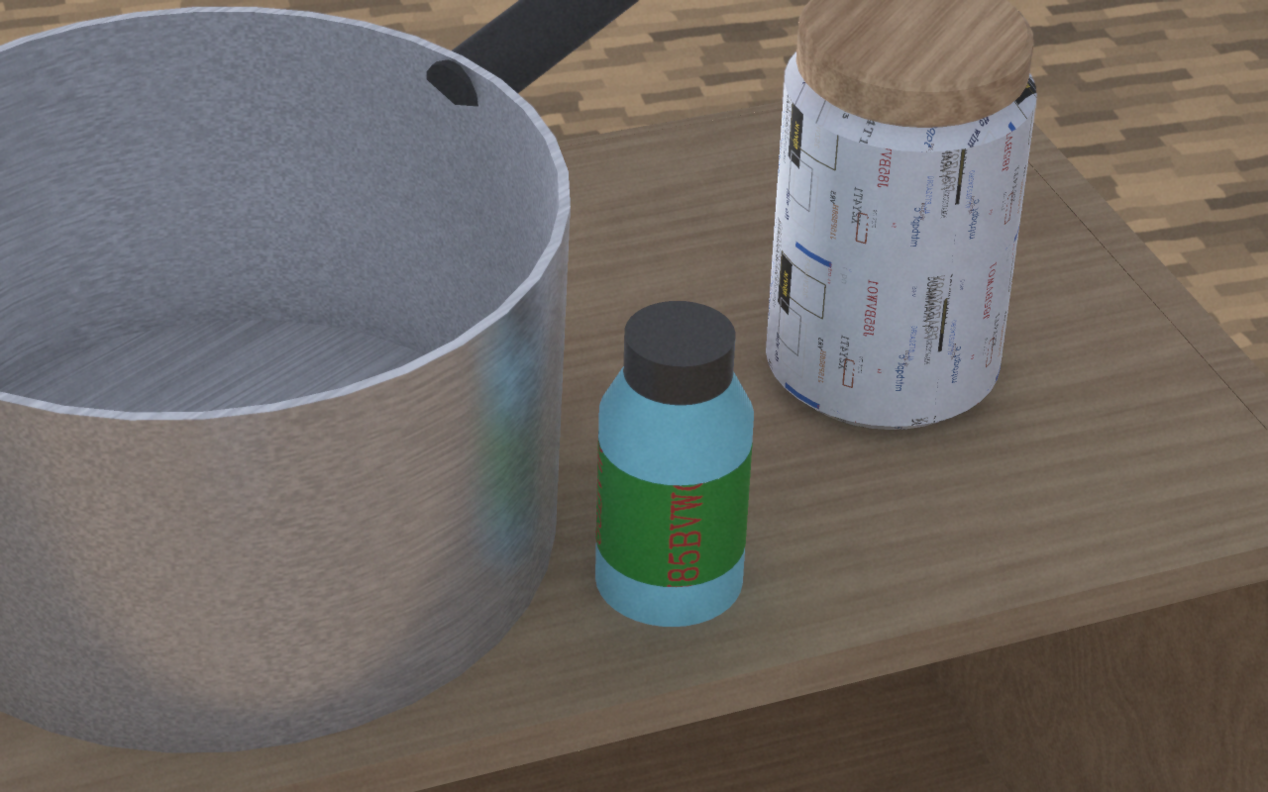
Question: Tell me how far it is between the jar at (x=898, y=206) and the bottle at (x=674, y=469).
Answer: 112mm

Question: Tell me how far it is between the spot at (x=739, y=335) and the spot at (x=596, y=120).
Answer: 2430mm

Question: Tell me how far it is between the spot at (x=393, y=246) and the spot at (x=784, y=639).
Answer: 181mm

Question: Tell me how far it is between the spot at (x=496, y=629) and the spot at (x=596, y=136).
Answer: 269mm

